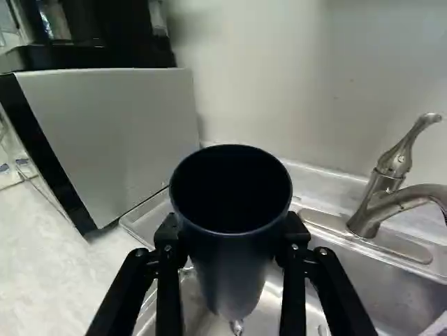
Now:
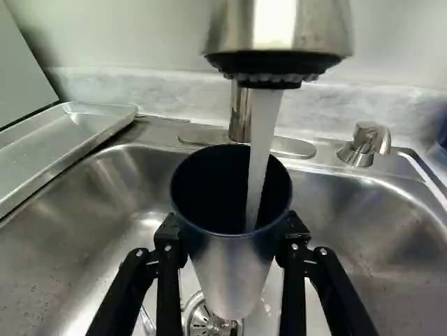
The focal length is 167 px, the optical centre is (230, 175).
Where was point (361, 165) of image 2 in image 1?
out of view
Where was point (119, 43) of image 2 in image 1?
[261, 137]
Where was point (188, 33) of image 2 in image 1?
[321, 142]
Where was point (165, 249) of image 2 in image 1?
on the gripper
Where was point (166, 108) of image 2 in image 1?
hidden
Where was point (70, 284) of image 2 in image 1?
[202, 317]
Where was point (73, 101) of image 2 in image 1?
hidden
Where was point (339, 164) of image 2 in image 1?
out of view
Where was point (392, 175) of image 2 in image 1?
out of view
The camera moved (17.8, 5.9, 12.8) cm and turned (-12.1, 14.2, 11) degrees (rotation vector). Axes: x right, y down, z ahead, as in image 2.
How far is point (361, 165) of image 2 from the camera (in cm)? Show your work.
Same point in image 1: out of view, so can't triangulate
Depth by eye: about 27.0 cm
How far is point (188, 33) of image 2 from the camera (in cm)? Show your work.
Same point in image 1: (321, 142)
Lens distortion: small
Without the rotation = (321, 142) rotated by (12.1, -14.2, -11) degrees = (267, 95)
Disparity in x = 267 - 188 = 79 px
Pixels from centre = 267 - 230 = 37 px
Depth = (focal length * move right - pixels from centre * move ahead) / disparity = (167 * 17.8 - 37 * 12.8) / 79 = (2972.6 - 473.6) / 79 = 2499 / 79 = 31.6 cm
